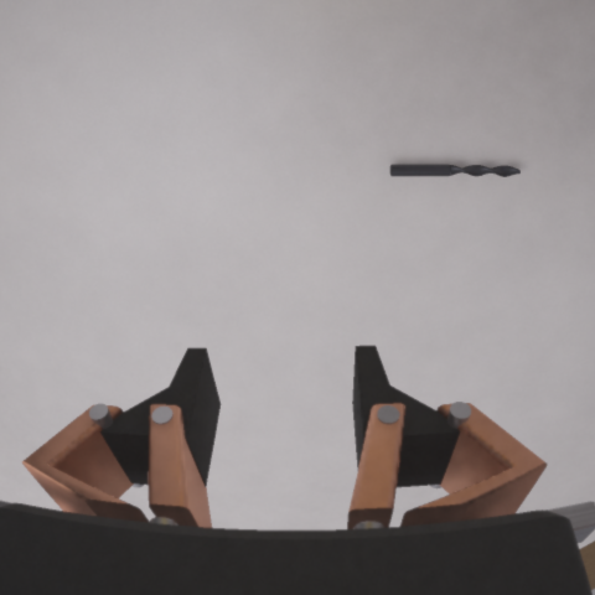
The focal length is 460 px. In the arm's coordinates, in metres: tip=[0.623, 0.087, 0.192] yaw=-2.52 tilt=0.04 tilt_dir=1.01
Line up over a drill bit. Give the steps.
Drill bit: pixel (450, 170)
Where the gripper would land: (307, 179)
Gap right in the image ≈ 0.065 m
Gap up in the image ≈ 0.009 m
Image right, in the arm's axes = (cos(yaw), sin(yaw)) = (cos(-2.52), sin(-2.52)) = (-0.813, -0.582)
Image up, in the arm's axes = (-sin(yaw), cos(yaw)) = (0.582, -0.813)
Move = gap right × image right + gap up × image up = 0.065 × (-0.813, -0.582) + 0.009 × (0.582, -0.813) = (-0.048, -0.045) m
Goal = tip + move = (0.623, 0.087) + (-0.048, -0.045) = (0.575, 0.042) m
Length of the move = √((-0.048)² + (-0.045)²) = 0.066 m
Already lined up (within 0.02 m)? 0.066 ≥ 0.02, so no
